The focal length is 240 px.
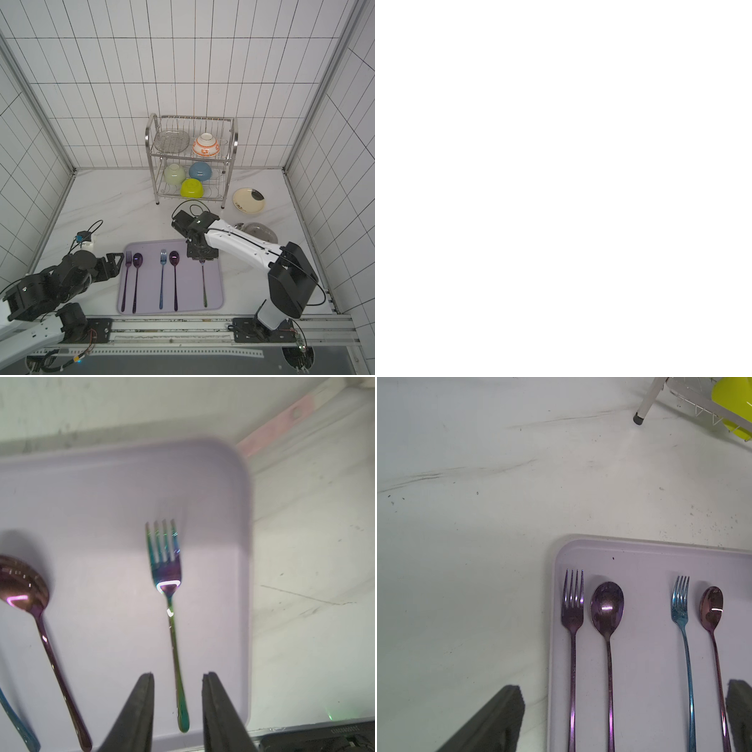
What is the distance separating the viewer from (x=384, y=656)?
231 millimetres

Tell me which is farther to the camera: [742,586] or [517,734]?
[742,586]

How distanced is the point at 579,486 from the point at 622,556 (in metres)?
0.102

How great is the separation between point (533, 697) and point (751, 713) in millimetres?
210

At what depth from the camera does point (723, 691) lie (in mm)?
278

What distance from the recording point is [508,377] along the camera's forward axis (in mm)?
328

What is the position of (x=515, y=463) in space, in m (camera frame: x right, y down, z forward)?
(-0.056, -0.114, 0.300)

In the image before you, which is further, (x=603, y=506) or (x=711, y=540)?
(x=711, y=540)

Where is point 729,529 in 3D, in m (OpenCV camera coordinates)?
(0.270, -0.053, 0.349)

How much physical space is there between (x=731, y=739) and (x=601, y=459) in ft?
1.218

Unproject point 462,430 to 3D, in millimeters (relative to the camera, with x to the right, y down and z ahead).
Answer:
(-114, -145, 296)

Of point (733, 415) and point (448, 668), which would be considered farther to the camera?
point (733, 415)

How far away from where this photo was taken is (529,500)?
0.956 feet

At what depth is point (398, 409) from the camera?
28.7 centimetres

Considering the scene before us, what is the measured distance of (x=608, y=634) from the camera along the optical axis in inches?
10.22

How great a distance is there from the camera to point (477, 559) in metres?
0.264

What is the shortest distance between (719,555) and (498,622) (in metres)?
0.316

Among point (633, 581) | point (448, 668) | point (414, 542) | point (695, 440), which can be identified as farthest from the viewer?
point (695, 440)

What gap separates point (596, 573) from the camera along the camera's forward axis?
0.934 feet

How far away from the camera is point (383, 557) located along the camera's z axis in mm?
249

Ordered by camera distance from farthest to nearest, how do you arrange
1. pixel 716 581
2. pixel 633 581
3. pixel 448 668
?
pixel 716 581 → pixel 633 581 → pixel 448 668

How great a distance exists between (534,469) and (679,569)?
0.226m

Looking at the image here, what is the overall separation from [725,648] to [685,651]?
6.6cm
